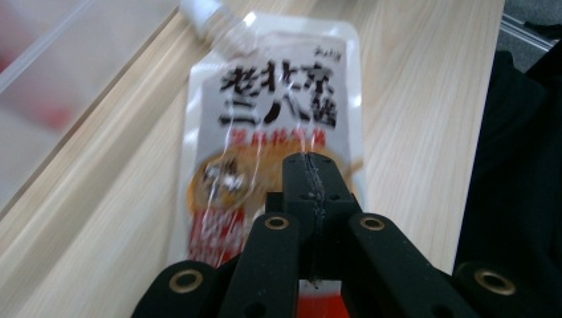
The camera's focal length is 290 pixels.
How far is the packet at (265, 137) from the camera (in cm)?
15.5
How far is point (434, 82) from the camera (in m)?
0.178
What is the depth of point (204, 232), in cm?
12.7
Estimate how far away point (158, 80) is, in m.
0.155
